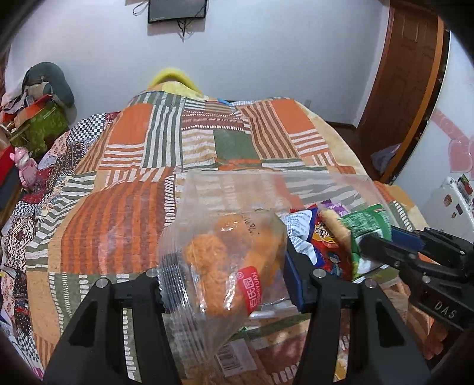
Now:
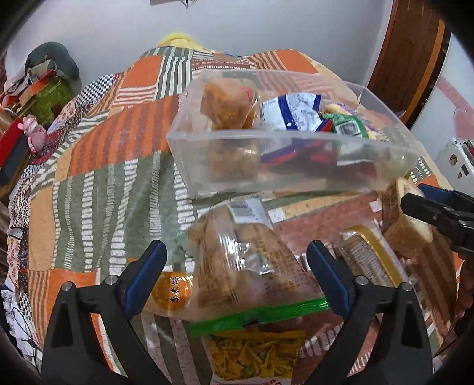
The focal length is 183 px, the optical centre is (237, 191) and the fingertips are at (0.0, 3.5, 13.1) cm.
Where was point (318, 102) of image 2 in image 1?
[314, 217]
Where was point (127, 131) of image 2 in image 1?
[114, 235]
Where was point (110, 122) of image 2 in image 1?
[97, 207]
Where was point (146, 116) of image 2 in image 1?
[131, 214]
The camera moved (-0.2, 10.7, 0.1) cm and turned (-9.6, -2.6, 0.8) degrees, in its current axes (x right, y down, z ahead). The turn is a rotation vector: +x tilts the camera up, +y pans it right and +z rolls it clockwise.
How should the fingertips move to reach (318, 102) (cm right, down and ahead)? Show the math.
In image 1: (314, 217)
Lens distortion: too large to triangulate
Depth ≈ 18.9 cm
Right of the camera ≈ 9.9 cm
Down from the camera ≈ -11.0 cm
Offset = (right, down, depth) − fingertips = (9.9, -11.0, 18.9) − (0.0, 3.5, 13.1) = (9.9, -14.5, 5.8) cm
Between the fingers? no
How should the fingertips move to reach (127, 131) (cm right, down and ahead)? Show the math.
In image 1: (114, 235)
Lens distortion: too large to triangulate
Depth ≈ 20.5 cm
Right of the camera ≈ -14.9 cm
Down from the camera ≈ -8.1 cm
Offset = (right, down, depth) − fingertips = (-14.9, -8.1, 20.5) − (0.0, 3.5, 13.1) = (-14.9, -11.6, 7.4) cm
Between the fingers? no
